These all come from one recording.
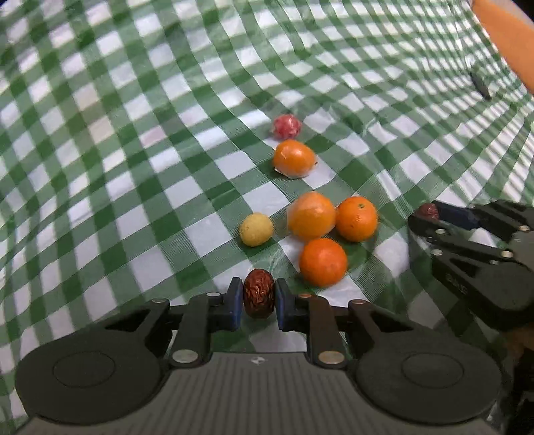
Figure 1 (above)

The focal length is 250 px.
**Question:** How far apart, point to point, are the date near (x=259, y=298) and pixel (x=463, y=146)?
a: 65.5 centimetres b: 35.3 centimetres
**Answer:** b

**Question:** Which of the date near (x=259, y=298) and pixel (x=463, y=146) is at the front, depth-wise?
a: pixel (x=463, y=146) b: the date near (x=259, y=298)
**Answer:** b

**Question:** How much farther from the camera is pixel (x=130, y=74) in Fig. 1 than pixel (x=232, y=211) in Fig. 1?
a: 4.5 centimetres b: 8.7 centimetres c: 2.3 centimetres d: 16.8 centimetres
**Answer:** a

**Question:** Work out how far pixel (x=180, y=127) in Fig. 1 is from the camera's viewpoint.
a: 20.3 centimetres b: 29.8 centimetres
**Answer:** b

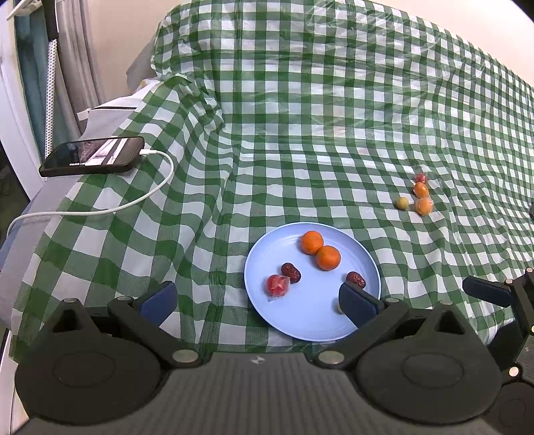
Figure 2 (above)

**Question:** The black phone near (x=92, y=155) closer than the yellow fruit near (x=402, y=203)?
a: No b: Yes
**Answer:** b

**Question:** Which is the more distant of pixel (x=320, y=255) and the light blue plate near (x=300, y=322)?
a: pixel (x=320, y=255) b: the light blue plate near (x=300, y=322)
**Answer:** a

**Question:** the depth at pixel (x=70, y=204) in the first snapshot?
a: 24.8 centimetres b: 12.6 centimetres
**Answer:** a

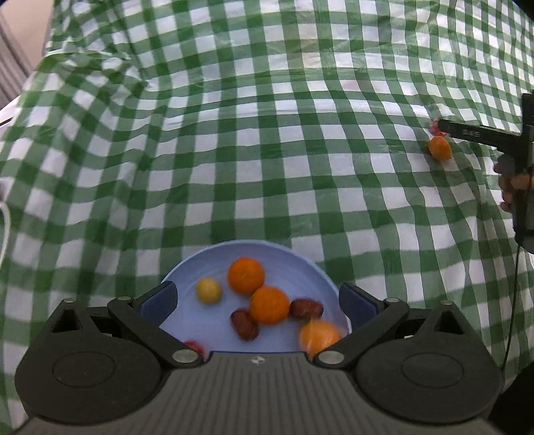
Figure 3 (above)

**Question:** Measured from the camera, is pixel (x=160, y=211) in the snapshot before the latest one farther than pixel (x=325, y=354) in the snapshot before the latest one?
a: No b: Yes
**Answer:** b

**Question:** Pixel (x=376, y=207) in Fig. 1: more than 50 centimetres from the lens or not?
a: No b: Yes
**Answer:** a

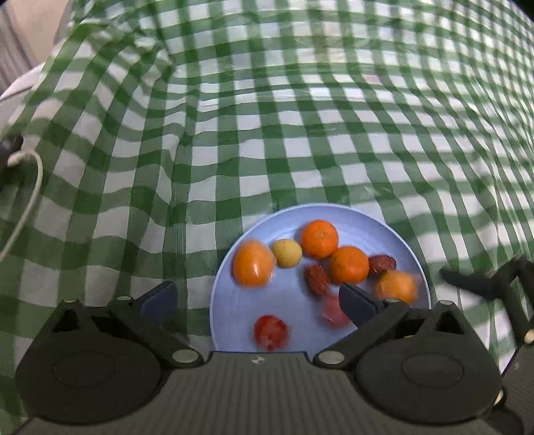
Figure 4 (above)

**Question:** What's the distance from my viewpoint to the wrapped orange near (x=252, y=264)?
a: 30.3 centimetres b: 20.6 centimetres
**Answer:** b

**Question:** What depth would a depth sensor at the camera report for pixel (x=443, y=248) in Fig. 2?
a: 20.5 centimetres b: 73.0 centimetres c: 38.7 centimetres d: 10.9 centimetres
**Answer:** c

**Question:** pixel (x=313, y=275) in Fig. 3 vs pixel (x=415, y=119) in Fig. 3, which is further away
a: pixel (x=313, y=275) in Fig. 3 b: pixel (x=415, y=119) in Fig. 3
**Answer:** b

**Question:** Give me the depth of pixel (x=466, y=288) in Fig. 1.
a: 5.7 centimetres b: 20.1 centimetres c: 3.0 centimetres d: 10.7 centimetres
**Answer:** d

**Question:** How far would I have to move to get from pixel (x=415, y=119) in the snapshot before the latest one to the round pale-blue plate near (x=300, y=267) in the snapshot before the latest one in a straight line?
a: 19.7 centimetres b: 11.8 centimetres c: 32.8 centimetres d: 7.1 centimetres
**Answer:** c

